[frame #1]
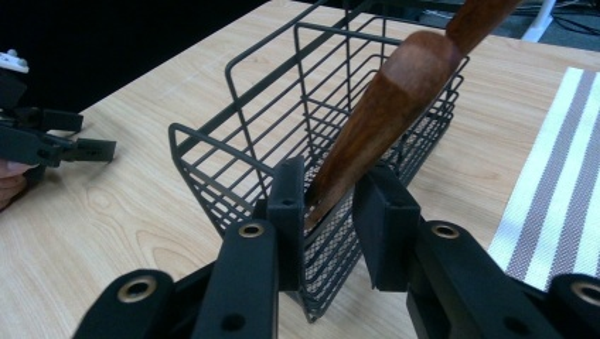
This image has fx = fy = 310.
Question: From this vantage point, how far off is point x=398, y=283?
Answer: 8.0 cm

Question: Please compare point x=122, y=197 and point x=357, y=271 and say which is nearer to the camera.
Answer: Point x=357, y=271

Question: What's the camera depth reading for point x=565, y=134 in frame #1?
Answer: 28.6 cm

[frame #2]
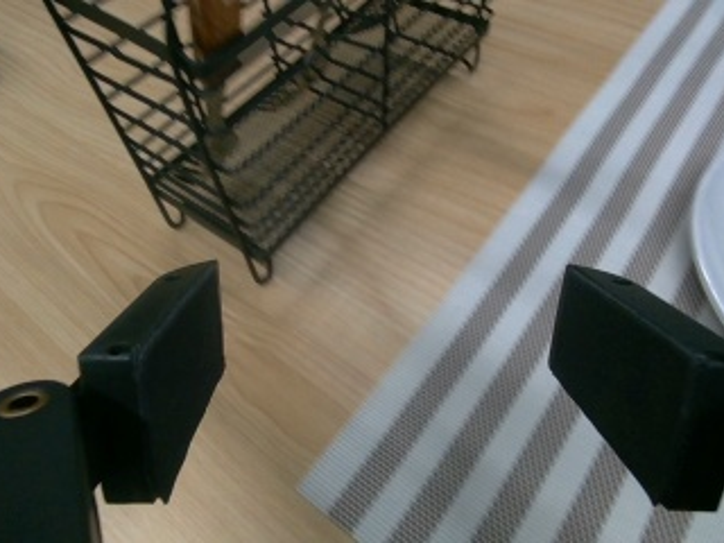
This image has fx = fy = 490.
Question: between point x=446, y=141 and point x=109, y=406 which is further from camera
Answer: Point x=446, y=141

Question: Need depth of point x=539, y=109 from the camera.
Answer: 29.9 cm

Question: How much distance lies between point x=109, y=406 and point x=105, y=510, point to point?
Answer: 15.3 cm

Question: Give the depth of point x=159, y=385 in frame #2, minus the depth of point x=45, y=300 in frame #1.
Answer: -17.6 cm

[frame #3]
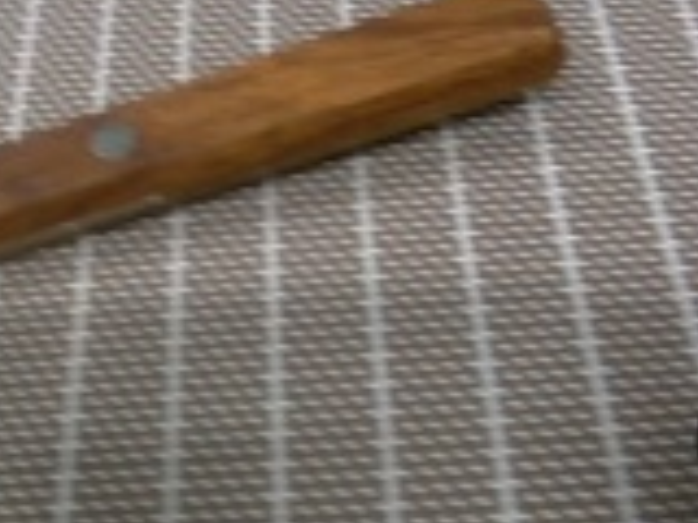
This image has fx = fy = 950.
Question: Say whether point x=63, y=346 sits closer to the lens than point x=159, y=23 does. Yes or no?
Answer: Yes

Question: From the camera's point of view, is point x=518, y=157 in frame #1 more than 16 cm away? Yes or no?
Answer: Yes

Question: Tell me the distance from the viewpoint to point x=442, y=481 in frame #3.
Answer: 11.1 cm

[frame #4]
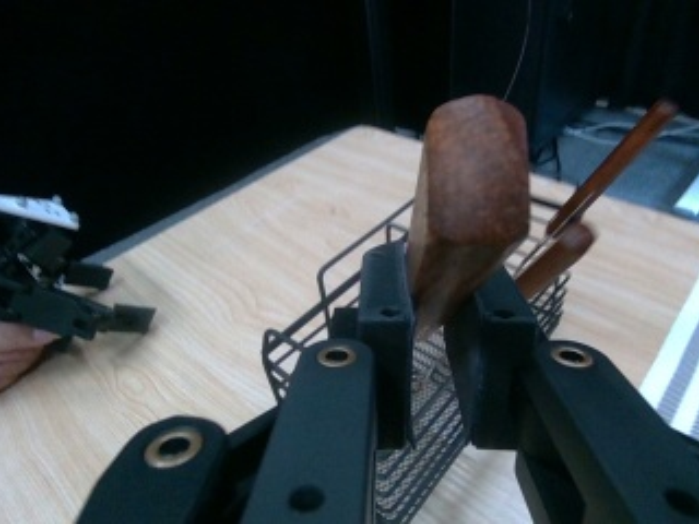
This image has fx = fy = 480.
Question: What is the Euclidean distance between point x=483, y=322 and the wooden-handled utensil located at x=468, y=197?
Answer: 2.4 cm

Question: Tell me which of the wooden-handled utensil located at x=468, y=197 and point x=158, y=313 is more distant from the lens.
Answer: Point x=158, y=313

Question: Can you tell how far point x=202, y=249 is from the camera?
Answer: 53.6 cm

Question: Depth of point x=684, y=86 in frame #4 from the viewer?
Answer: 175.4 cm

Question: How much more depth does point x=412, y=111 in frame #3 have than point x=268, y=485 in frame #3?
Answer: 2.1 cm

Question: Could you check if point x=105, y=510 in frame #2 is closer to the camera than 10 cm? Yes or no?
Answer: No

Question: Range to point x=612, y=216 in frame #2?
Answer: 25.2 cm

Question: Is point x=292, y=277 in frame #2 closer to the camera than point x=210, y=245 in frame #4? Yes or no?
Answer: Yes

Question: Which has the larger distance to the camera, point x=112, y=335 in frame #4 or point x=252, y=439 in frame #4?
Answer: Point x=112, y=335 in frame #4

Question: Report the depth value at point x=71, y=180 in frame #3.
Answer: 12.3 cm

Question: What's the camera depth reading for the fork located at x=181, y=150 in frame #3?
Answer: 12.5 cm

